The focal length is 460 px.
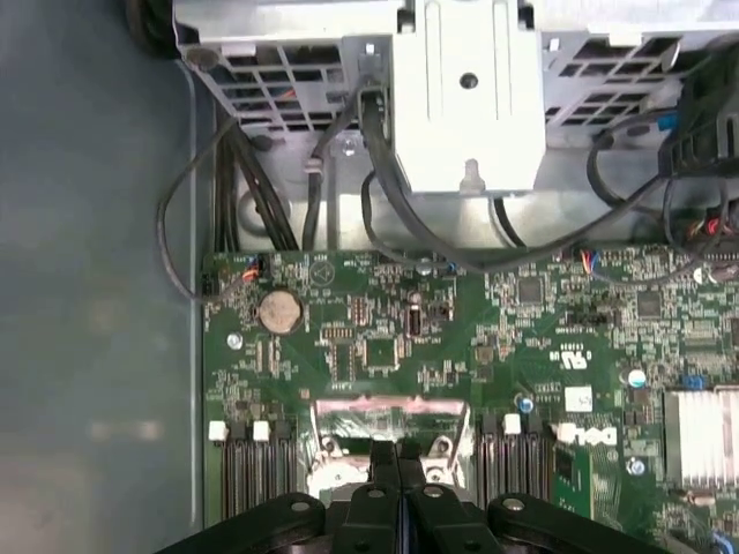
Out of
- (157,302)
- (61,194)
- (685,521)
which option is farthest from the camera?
(685,521)

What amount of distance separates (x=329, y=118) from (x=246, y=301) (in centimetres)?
9.8

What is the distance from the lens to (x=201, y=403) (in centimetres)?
22.6

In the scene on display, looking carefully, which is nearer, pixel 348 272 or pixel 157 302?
pixel 157 302

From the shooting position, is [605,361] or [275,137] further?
[275,137]

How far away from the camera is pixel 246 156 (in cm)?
23.5

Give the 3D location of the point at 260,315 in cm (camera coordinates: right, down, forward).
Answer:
(-5.2, 1.6, 22.3)

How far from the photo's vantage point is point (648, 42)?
0.157 m

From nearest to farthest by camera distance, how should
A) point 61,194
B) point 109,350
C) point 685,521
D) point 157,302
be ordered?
point 61,194, point 109,350, point 157,302, point 685,521

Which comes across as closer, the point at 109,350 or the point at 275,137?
the point at 109,350

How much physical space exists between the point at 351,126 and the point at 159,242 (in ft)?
0.361

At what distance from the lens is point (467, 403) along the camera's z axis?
0.223m

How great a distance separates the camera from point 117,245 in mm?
158

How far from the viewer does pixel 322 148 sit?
0.784 feet

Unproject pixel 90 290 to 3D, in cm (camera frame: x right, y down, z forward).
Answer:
(-8.5, 0.3, 14.0)

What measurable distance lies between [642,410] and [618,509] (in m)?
0.049

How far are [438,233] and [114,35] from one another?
161 millimetres

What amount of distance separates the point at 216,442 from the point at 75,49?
0.163 m

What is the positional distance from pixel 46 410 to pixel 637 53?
22.2 cm

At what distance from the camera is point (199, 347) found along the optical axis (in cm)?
22.6

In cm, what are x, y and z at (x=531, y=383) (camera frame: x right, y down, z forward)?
(8.0, 4.9, 22.3)

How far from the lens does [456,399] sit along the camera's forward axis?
223mm

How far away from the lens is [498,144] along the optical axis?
146 mm
